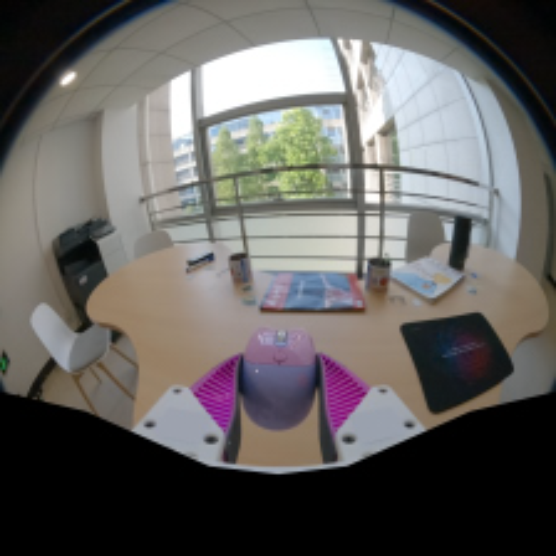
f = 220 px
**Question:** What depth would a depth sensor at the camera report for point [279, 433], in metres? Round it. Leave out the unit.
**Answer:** 0.3

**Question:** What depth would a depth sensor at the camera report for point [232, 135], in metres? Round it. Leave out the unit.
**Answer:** 1.8

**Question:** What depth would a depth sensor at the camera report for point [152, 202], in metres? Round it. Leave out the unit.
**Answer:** 2.3

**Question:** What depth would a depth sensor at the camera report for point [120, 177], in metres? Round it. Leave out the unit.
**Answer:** 1.8

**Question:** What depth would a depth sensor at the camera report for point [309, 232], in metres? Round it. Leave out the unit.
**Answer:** 2.0

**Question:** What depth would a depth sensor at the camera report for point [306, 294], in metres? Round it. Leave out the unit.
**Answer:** 0.6

